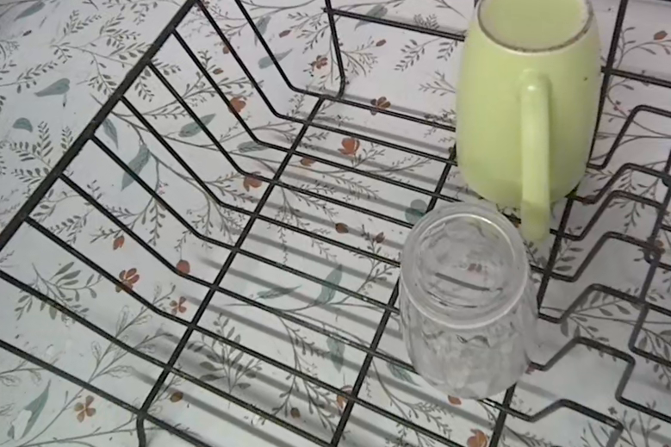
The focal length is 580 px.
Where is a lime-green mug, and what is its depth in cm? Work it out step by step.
Position in the image: (529, 83)
Edges: (457, 96), (596, 118)
Span in pixels = √((596 − 457)² + (118 − 96)²) = 141 px
Real span ≈ 7.4 cm
Depth = focal length × real span ÷ span in pixels = 580 × 7.4 ÷ 141 = 30.4 cm
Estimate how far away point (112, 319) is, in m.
0.387
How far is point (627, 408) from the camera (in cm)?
31.2
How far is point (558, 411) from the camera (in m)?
0.316
